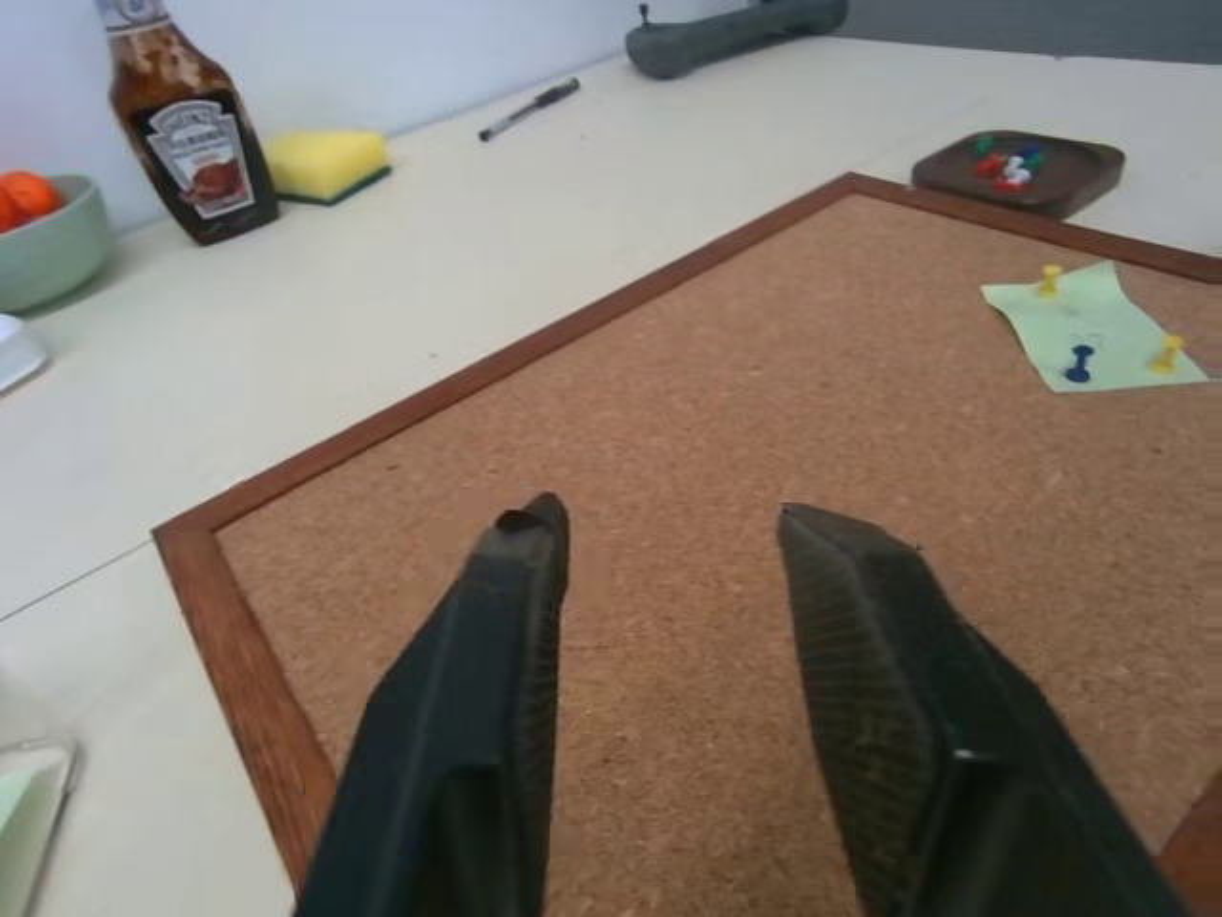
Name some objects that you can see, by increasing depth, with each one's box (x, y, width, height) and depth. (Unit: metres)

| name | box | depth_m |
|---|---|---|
| yellow push pin | [1149, 334, 35, 40] | 0.260 |
| blue push pin | [1064, 344, 30, 40] | 0.263 |
| green sticky note | [981, 262, 226, 132] | 0.295 |
| cork board | [158, 176, 1064, 741] | 0.298 |
| brown tray | [913, 130, 212, 90] | 0.386 |
| red push pin | [974, 153, 32, 27] | 0.402 |
| green bowl | [0, 176, 113, 137] | 0.446 |
| orange fruit | [0, 172, 63, 48] | 0.470 |
| brown sauce bottle | [95, 0, 184, 245] | 0.472 |
| yellow sponge | [265, 132, 125, 74] | 0.536 |
| dark gray plastic object | [626, 0, 222, 80] | 0.663 |

